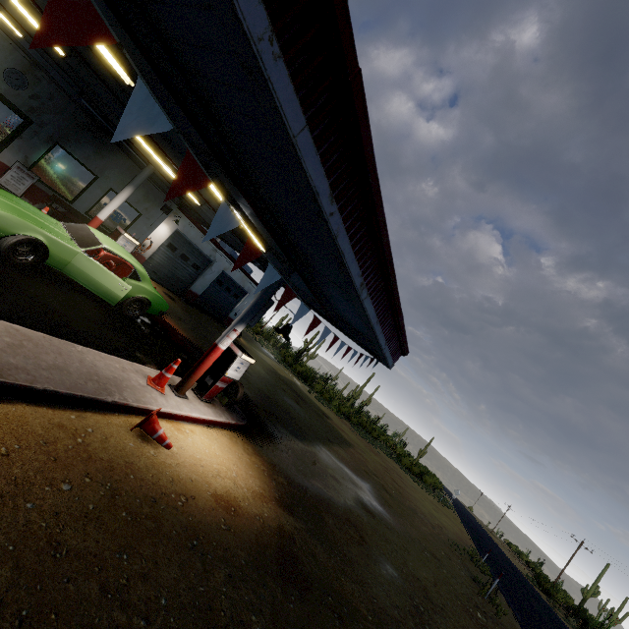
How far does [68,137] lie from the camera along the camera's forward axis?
11.8 m

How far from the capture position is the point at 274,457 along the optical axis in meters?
8.66

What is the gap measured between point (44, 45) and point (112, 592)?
3.98m

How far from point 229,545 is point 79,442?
7.82ft

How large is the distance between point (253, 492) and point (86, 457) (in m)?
3.11

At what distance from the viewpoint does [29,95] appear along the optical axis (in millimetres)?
10562

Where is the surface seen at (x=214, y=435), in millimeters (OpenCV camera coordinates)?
(-2241, 2727, 7066)

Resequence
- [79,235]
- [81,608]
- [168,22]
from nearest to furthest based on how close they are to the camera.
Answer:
[81,608]
[168,22]
[79,235]

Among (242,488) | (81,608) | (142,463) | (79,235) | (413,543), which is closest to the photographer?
(81,608)

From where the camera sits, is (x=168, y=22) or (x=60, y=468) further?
(x=60, y=468)

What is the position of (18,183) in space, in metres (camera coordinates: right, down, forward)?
(-10.57, -4.68, 11.22)

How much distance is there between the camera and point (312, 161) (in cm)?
288

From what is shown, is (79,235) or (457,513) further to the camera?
(457,513)

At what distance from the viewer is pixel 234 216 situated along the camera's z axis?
2.98m

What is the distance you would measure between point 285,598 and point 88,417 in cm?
367

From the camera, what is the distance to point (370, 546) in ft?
26.2

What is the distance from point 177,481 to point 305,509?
11.6ft

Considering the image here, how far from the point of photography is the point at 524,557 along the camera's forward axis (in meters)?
74.7

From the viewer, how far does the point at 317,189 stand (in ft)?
10.3

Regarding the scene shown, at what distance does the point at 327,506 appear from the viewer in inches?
327

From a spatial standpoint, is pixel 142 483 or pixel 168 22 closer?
pixel 168 22

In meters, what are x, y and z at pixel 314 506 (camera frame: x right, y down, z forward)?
(-0.01, 4.64, 7.60)

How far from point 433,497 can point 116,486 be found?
40.6 metres
